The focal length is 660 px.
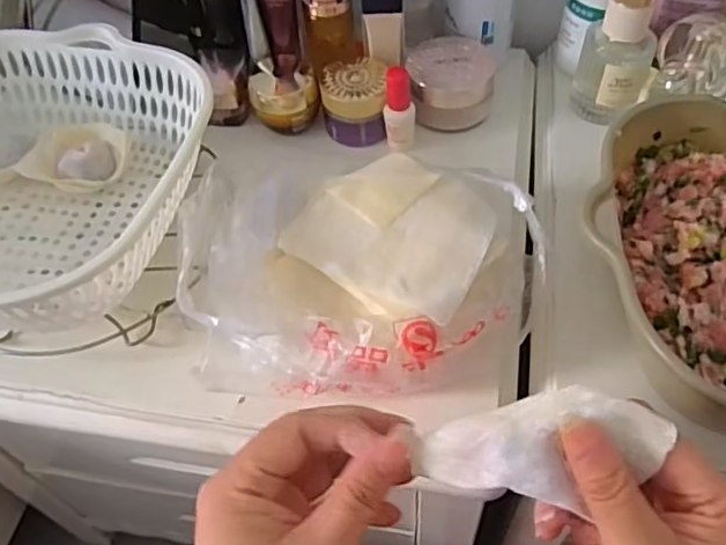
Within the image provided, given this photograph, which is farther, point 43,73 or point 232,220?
point 43,73

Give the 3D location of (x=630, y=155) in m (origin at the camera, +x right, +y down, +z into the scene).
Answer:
(0.176, -0.077, 0.414)

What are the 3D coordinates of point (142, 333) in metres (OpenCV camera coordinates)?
(-0.132, 0.034, 0.416)

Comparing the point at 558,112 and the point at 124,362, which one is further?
the point at 558,112

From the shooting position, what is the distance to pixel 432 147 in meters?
0.51

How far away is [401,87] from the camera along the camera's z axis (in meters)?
0.46

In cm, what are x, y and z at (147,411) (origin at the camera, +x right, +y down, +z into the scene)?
(-12.2, 7.7, 39.9)

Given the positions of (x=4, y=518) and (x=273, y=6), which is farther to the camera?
(x=4, y=518)

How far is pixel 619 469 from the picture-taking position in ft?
0.82

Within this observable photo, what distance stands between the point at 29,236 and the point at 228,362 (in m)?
0.17

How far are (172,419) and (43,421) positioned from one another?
76mm

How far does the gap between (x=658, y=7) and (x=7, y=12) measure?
0.51 meters

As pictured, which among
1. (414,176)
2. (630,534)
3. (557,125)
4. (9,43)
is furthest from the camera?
(557,125)

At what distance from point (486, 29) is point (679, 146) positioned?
0.600 feet

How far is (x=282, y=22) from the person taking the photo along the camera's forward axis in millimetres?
495

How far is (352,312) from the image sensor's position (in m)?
0.37

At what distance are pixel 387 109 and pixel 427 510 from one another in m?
0.43

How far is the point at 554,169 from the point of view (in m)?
0.48

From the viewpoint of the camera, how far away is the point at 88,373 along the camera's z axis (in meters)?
0.40

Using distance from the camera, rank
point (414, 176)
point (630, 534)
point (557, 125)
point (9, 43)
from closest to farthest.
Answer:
point (630, 534) < point (414, 176) < point (9, 43) < point (557, 125)

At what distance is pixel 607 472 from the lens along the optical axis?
250mm

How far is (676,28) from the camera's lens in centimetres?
45.2

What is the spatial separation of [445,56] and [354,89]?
77 mm
